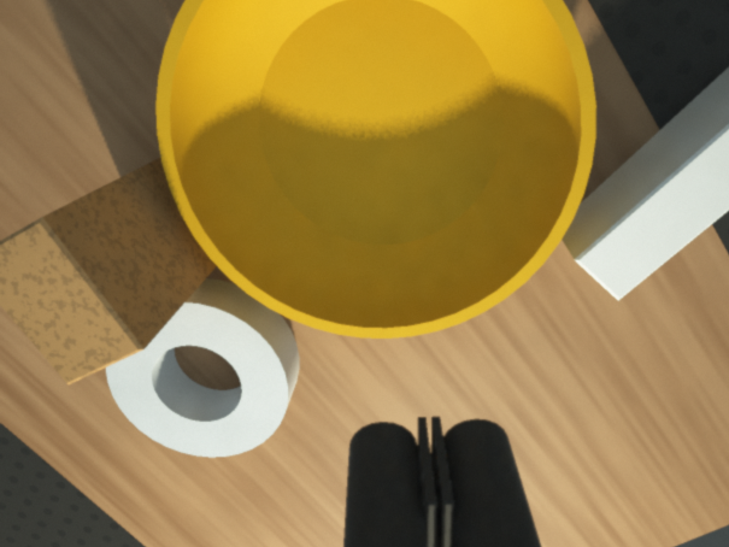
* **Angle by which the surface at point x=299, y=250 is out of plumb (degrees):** 45°
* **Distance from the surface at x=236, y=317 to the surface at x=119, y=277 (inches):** 2.2 inches
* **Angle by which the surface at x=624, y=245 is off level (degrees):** 0°
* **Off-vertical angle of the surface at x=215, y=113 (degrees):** 37°
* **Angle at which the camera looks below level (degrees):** 65°
